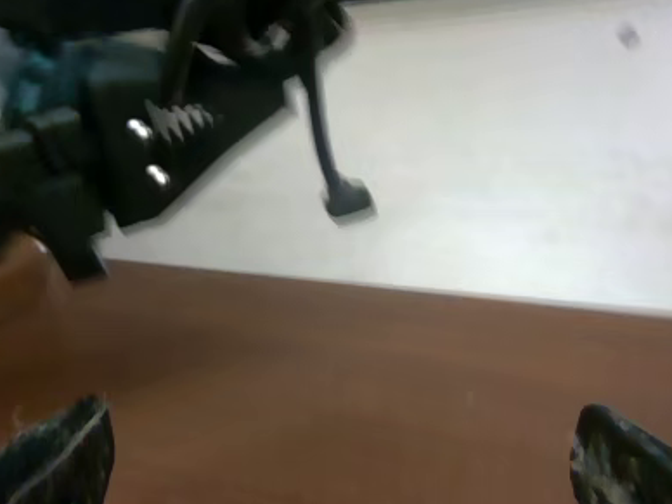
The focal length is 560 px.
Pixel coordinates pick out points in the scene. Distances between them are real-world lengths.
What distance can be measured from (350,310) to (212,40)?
614 millimetres

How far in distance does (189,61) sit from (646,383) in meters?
0.58

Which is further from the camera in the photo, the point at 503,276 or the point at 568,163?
the point at 503,276

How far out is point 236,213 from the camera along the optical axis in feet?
2.94

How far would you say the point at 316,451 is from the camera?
0.57 metres

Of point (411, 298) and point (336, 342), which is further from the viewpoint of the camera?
point (411, 298)

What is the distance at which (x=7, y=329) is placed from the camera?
886 millimetres

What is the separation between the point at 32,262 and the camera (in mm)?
1117

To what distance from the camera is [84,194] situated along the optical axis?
7.71 inches

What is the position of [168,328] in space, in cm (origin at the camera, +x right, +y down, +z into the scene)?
(-24.1, 10.9, 82.3)

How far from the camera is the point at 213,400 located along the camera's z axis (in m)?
0.67

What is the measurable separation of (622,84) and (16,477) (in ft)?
2.15

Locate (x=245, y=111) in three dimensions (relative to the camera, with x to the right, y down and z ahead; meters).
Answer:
(-0.037, -0.058, 0.232)

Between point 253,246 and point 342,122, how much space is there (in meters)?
0.27

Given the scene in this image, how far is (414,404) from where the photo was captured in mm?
611

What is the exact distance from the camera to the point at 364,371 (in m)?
0.67

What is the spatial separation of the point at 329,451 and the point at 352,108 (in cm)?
42.0

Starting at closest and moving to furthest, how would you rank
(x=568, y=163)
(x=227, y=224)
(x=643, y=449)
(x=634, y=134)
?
(x=643, y=449)
(x=634, y=134)
(x=568, y=163)
(x=227, y=224)

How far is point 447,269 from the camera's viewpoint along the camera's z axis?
780mm

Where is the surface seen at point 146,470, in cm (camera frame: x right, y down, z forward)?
(-19.2, 22.2, 58.3)

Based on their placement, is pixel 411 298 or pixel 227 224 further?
pixel 227 224

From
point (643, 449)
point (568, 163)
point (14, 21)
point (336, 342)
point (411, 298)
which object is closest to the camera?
point (643, 449)

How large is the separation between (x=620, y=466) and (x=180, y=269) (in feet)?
3.18
